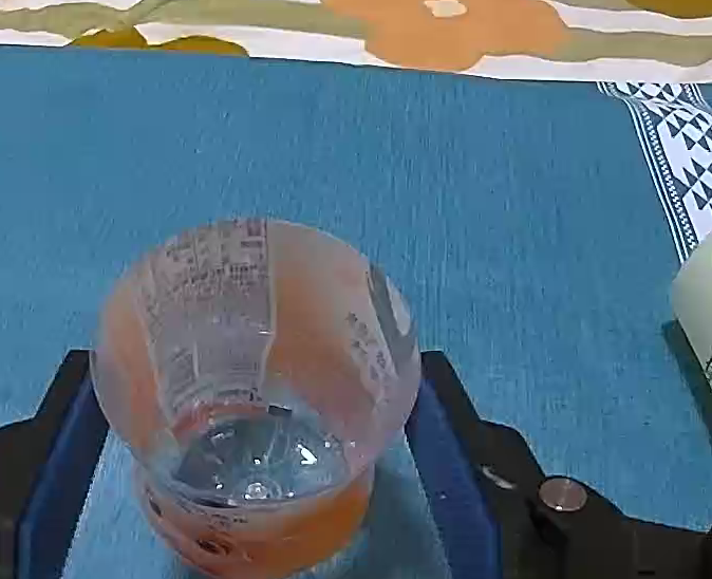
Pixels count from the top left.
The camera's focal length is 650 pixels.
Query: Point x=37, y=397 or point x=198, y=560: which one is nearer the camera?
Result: Point x=198, y=560
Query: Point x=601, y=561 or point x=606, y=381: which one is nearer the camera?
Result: Point x=601, y=561
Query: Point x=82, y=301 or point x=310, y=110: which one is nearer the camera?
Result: Point x=82, y=301
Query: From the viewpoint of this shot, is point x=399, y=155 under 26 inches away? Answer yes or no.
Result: Yes
